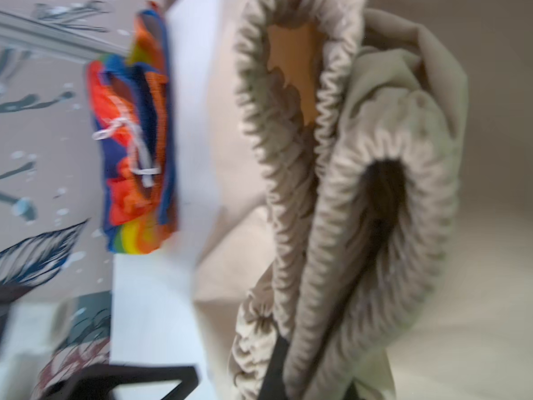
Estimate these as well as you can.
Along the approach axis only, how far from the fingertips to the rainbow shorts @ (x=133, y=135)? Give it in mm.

around 309mm

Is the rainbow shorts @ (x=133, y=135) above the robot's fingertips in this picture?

yes

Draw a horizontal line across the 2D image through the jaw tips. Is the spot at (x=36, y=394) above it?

no

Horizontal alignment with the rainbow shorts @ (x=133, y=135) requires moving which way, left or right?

left

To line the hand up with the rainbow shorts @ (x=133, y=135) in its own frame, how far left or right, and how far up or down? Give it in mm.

223mm to the left and 56mm down

